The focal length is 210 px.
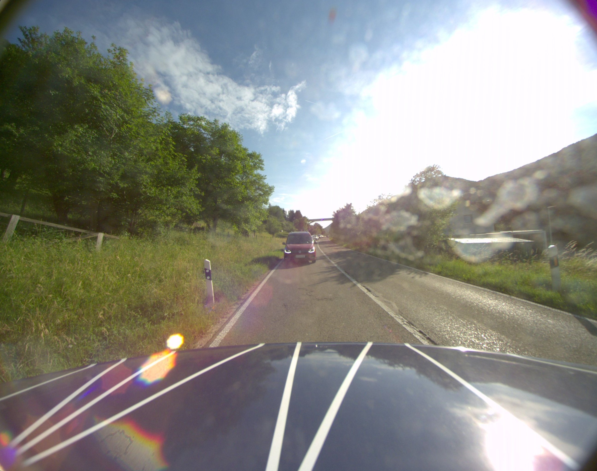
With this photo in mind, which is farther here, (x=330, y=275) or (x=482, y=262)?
(x=482, y=262)

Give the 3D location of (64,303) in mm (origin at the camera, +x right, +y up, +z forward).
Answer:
(-3983, -1108, 3552)

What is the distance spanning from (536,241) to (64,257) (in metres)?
33.6

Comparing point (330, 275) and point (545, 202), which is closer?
point (330, 275)

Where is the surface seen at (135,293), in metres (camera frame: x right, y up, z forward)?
(-3.56, -1.21, 4.54)

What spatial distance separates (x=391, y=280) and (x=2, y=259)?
9.58 metres

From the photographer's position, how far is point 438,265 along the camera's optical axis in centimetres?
859

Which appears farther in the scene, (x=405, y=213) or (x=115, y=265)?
(x=405, y=213)

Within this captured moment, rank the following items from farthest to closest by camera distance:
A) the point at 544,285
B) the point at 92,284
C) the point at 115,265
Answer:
1. the point at 115,265
2. the point at 544,285
3. the point at 92,284

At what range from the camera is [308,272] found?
31.0 ft

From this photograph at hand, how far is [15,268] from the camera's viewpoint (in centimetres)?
395

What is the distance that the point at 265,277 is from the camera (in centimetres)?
865

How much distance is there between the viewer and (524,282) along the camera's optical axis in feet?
17.5

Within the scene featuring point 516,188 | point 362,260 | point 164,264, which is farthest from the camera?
point 516,188

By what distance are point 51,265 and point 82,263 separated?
531 millimetres

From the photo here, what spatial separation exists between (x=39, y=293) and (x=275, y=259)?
10.6m

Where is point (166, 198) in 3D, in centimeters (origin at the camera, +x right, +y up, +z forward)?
(-605, 178, 952)

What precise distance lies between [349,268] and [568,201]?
1392 inches

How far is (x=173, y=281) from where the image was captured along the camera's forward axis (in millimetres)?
6266

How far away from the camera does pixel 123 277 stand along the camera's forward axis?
18.1ft

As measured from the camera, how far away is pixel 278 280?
26.1ft

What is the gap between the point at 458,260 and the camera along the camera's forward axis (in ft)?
33.1

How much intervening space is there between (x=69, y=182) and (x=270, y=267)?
805 cm
